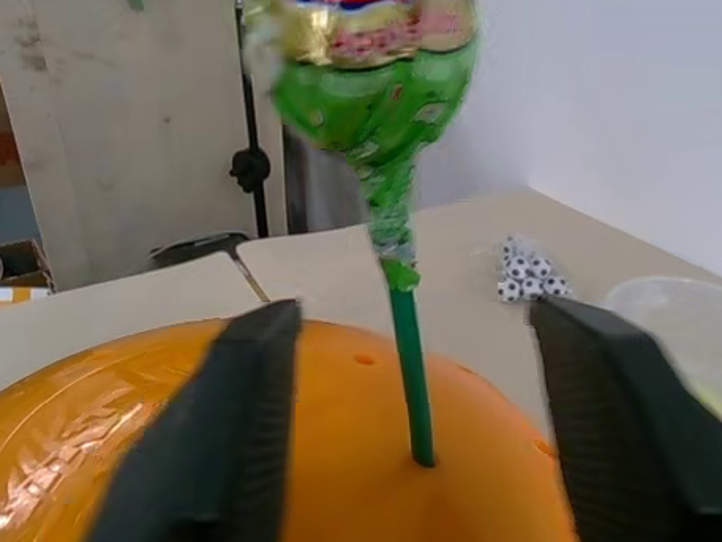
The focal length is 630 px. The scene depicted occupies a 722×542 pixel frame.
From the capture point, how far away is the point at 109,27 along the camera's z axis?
917 mm

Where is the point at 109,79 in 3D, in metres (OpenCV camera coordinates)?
(-0.374, -0.285, 0.944)

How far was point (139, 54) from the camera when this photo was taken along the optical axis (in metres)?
0.95

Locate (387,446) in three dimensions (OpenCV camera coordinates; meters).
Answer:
(0.005, 0.034, 0.121)

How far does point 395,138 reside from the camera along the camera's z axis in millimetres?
96

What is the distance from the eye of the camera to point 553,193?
0.76 m

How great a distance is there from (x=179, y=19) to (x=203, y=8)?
0.04 meters

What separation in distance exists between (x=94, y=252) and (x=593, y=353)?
3.462 ft

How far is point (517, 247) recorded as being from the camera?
0.59 meters

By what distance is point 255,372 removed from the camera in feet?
0.25

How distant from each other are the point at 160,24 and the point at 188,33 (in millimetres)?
44

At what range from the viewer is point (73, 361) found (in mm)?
155

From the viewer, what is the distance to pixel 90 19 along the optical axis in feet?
2.96

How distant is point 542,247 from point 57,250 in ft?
2.46

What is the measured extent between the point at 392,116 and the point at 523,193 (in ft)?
2.40

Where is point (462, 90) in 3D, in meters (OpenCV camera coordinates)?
(0.016, -0.028, 0.097)

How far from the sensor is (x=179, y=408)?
0.07 m

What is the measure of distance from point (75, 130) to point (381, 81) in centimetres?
97.2
